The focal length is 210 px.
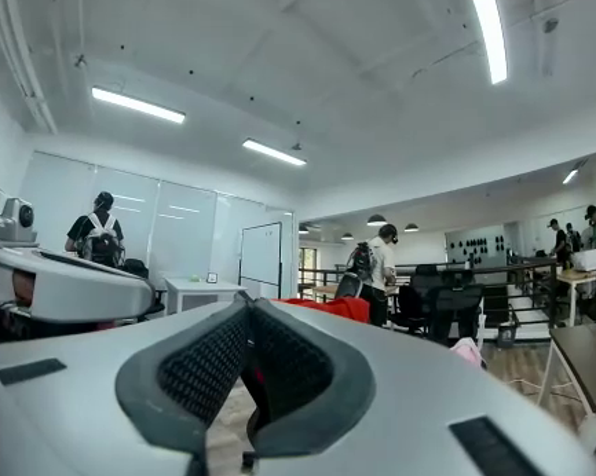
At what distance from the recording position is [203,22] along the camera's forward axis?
1487 millimetres

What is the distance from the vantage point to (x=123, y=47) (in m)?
1.417

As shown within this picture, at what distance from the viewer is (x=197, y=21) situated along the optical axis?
1.452 meters

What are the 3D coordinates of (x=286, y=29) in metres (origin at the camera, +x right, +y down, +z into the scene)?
(0.020, -2.524, 1.798)

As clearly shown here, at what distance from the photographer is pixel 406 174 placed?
3.590 metres

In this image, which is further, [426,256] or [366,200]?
[426,256]

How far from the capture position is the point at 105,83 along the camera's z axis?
174.2 centimetres

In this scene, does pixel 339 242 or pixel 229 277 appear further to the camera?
pixel 339 242

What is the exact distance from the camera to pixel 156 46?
160.1 centimetres

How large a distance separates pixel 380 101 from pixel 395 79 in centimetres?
52.8

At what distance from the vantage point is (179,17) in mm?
1322

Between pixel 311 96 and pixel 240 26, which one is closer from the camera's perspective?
pixel 240 26

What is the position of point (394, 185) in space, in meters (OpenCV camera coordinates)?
(1.811, -0.914, 3.753)

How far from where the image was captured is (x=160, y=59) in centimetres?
182.9

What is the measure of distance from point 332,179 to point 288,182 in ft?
3.595

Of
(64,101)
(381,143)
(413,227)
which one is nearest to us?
(64,101)

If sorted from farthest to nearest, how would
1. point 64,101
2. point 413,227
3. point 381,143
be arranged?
1. point 413,227
2. point 381,143
3. point 64,101

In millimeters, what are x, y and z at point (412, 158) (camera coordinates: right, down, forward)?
(2124, -1328, 3514)

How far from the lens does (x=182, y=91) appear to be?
7.710 ft

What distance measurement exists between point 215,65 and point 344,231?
6785 millimetres

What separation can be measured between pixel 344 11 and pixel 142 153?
12.227ft

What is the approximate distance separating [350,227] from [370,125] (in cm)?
435.5

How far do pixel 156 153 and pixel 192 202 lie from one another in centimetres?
113.5
